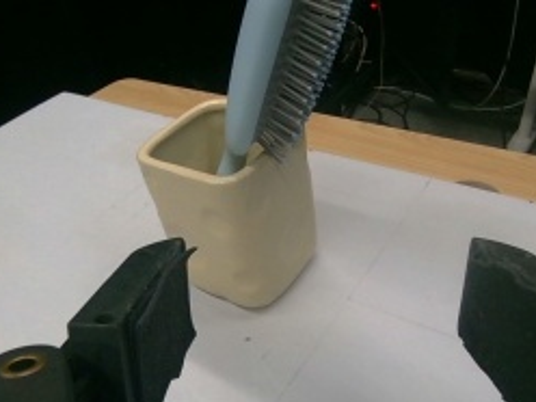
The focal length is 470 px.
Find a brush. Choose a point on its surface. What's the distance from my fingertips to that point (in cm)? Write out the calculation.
Where the fingertips would meet: at (325, 295), depth ≈ 11.2 cm
Brush: at (290, 31), depth ≈ 21.3 cm
Forward = object depth − fingertip depth = 21.3 − 11.2 = 10.1 cm
Right of the fingertips ≈ -0.8 cm
Down from the fingertips ≈ -11.3 cm
Straight-line distance = √(forward² + right² + down²) = √(10.1² + (-0.8)² + (-11.3)²) = 15.2 cm
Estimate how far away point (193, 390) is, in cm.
27.6
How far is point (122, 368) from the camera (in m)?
0.072
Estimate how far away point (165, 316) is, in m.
0.088
